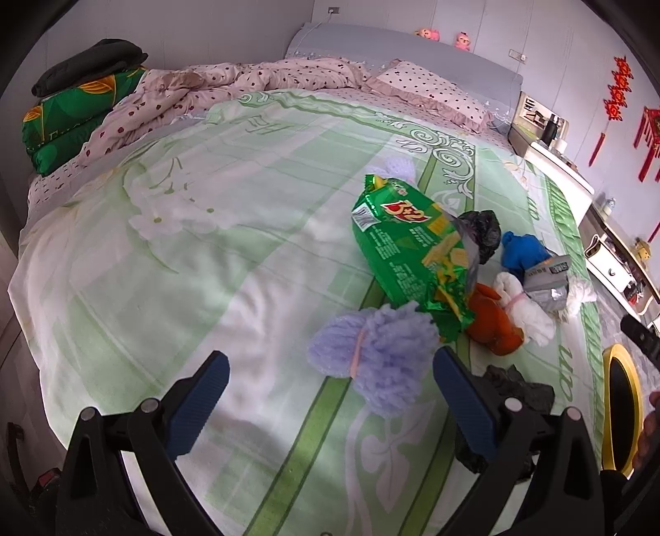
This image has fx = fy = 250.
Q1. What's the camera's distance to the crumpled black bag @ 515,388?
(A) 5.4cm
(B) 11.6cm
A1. B

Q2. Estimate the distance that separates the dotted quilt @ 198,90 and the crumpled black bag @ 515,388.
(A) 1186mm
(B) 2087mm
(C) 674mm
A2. A

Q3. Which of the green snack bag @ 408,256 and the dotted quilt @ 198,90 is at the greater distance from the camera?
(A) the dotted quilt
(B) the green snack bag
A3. A

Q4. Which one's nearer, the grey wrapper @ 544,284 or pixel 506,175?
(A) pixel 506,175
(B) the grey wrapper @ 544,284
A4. B

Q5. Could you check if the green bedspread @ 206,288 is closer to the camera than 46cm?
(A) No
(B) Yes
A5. B

